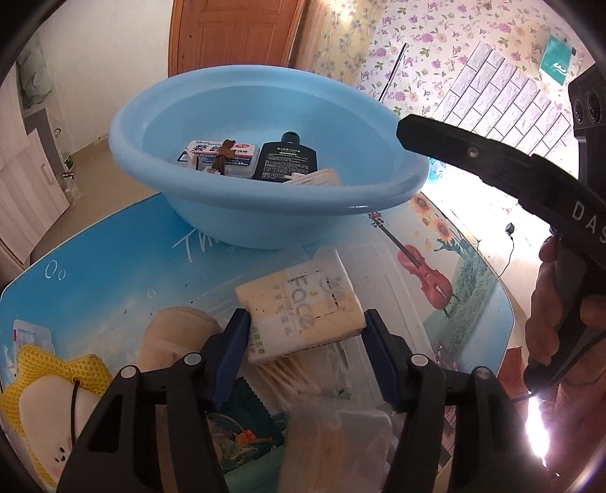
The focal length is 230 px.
How much distance separates the camera from the surface at x=471, y=228, in metres?

1.092m

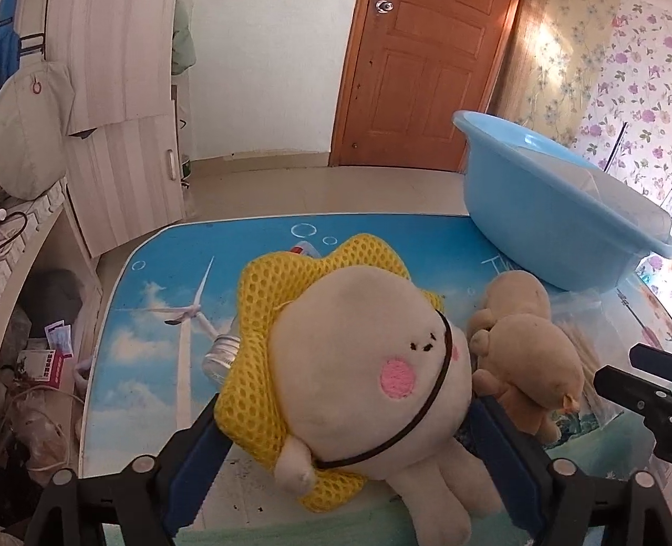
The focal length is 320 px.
How much distance separates the camera from the surface at x=140, y=217, in metres?

0.850m

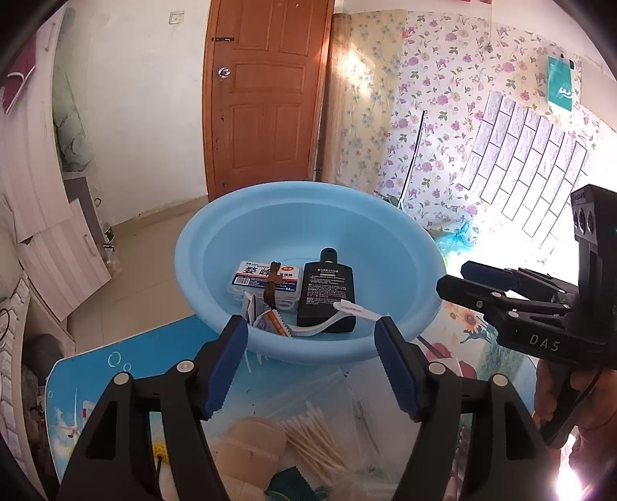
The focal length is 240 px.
How much distance separates the camera from the surface at x=400, y=451, in metres?

0.142m

